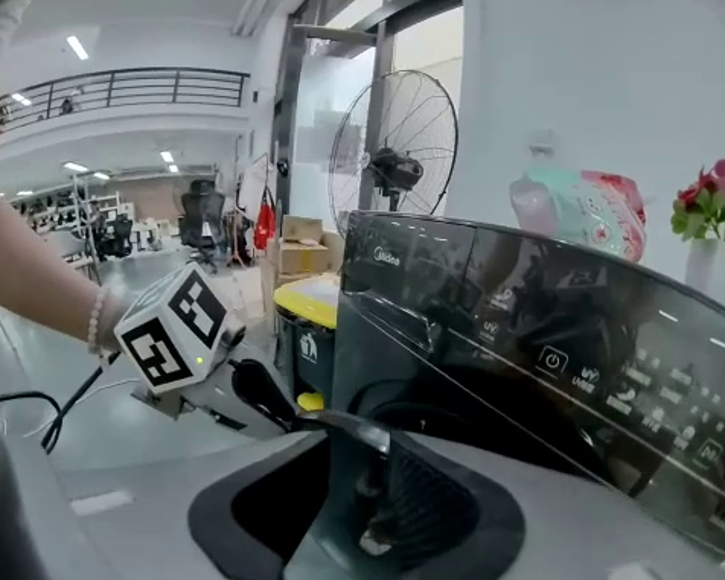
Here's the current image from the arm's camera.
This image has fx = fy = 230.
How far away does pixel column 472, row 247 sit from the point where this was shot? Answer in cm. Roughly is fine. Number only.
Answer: 18
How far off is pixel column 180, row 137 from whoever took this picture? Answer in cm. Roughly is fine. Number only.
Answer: 351
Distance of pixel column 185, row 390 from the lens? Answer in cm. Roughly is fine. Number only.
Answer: 16
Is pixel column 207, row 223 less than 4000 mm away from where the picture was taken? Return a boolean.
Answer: true
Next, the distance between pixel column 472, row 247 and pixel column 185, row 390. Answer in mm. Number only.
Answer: 278
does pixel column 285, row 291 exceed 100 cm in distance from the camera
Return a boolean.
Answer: false
